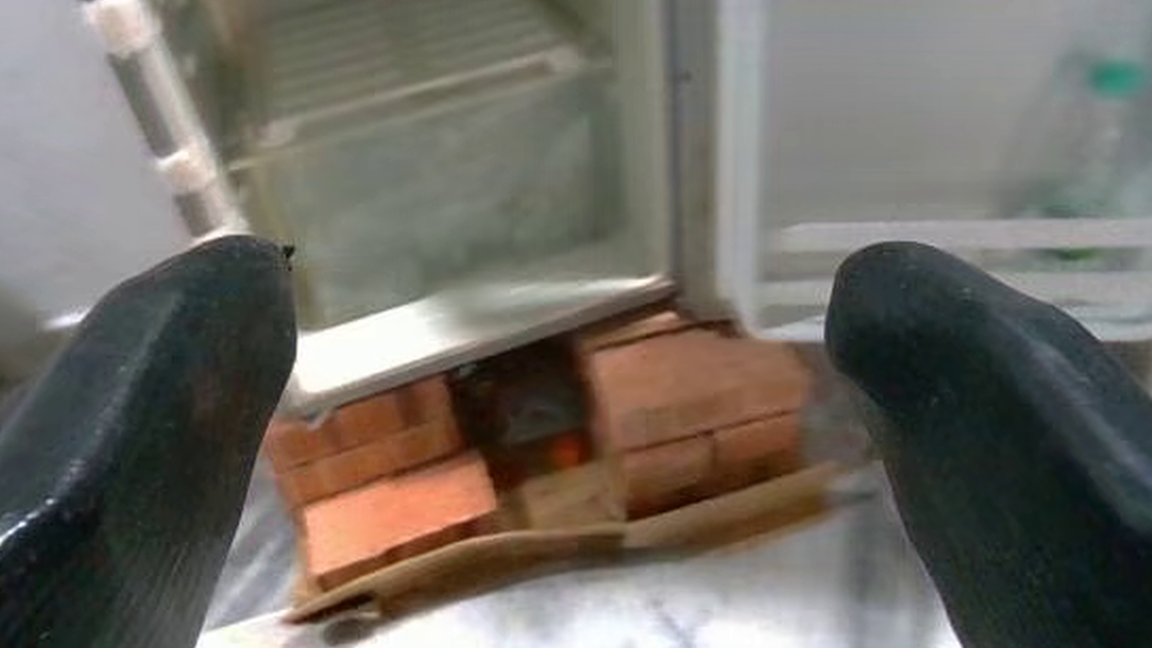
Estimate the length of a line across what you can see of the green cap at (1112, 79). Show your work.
True span ≈ 4.5 cm
Edges: (1087, 79), (1146, 79)
Span in the image = 1146 - 1087 = 59 px
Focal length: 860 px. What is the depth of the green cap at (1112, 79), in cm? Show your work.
Depth = focal length · true span / span in the image = 860 · 4.5 / 59 = 65.6 cm
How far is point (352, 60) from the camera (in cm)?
87.2
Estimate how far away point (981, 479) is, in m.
0.074
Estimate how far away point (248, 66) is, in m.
0.891
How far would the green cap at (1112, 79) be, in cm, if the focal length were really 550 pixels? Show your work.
Depth = focal length · true span / span in the image = 550 · 4.5 / 59 = 41.9 cm
